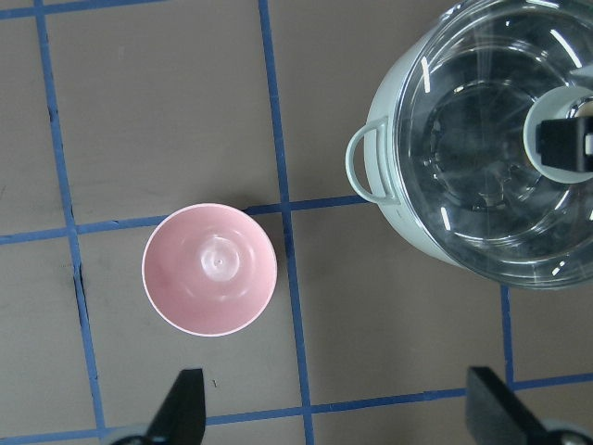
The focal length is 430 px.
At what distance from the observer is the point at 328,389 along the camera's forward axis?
0.499m

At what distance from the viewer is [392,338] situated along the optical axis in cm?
49.4

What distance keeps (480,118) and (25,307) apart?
0.534 metres

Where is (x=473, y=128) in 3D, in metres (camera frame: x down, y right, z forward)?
(-0.093, 0.173, 0.429)

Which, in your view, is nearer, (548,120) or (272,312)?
(548,120)

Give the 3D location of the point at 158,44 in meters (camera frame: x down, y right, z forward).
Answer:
(-0.191, -0.153, 0.462)

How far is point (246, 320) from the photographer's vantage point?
17.10 inches

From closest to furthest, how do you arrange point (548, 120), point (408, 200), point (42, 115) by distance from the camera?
1. point (548, 120)
2. point (408, 200)
3. point (42, 115)

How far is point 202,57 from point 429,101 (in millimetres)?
244

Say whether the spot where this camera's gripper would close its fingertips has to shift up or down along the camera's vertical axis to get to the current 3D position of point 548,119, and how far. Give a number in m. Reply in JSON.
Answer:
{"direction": "up", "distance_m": 0.130}

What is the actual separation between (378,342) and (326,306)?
74 mm

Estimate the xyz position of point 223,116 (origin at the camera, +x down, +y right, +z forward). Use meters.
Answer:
(-0.116, -0.084, 0.470)

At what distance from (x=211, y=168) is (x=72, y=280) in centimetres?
20.3

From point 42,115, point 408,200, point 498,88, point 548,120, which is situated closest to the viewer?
point 548,120

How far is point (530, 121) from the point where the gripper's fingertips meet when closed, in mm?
247

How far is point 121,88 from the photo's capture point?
1.528 feet

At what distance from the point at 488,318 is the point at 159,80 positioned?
17.96 inches

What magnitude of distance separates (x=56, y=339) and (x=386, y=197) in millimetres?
405

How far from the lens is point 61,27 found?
0.459 meters

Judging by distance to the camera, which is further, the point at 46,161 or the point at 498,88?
the point at 46,161

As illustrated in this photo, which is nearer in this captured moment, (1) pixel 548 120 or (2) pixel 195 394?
(2) pixel 195 394

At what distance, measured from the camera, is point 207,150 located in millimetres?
473

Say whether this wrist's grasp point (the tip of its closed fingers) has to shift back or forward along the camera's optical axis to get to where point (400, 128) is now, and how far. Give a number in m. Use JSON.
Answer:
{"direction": "forward", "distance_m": 0.193}

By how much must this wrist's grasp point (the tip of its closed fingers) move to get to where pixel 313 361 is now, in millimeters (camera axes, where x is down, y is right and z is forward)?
(103, 3, 335)

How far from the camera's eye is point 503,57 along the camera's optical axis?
1.319 ft

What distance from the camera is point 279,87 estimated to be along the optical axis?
0.468 meters

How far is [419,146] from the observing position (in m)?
0.424
